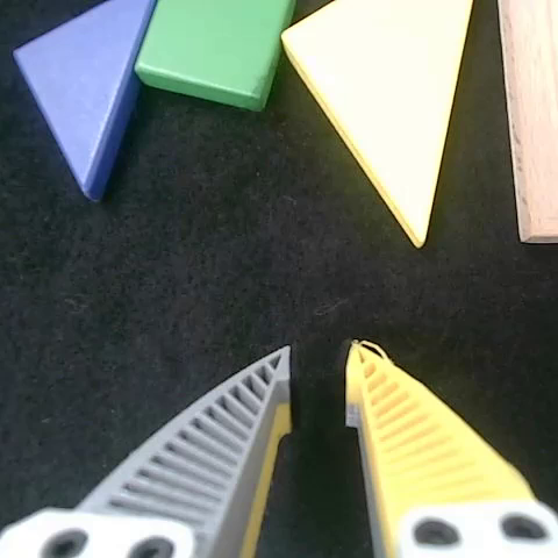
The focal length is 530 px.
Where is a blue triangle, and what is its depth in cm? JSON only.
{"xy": [77, 66], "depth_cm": 14.8}
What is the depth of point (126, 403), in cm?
14.6
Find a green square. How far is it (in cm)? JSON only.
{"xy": [207, 49], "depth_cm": 14.6}
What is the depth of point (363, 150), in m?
0.141
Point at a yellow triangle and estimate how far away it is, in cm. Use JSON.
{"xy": [377, 61], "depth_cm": 14.3}
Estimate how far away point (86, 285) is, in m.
0.150
